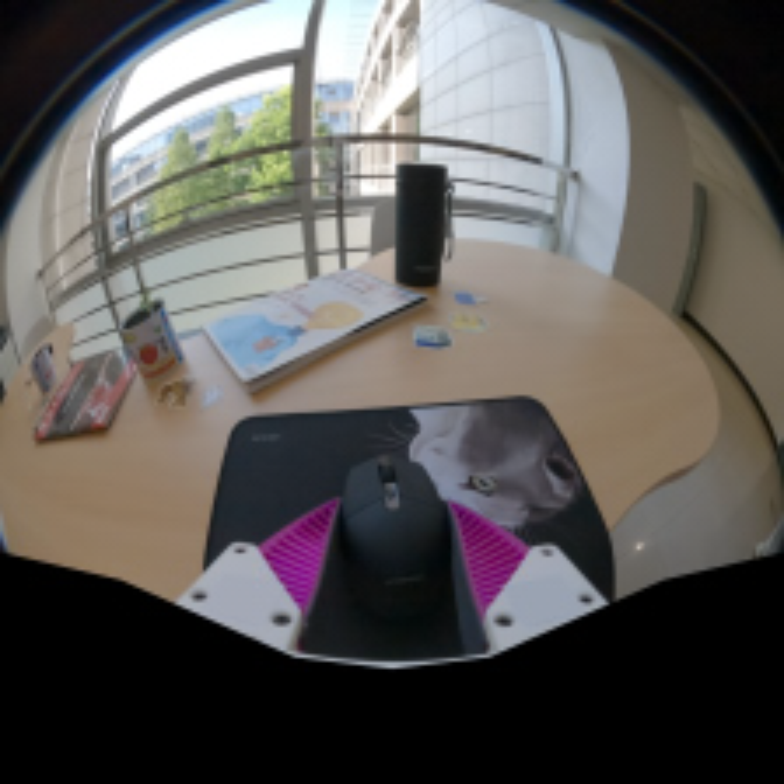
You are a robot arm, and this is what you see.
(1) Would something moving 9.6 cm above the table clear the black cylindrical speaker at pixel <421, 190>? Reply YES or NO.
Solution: NO
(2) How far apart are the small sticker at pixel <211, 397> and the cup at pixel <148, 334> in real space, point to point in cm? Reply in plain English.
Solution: Approximately 12.3 cm.
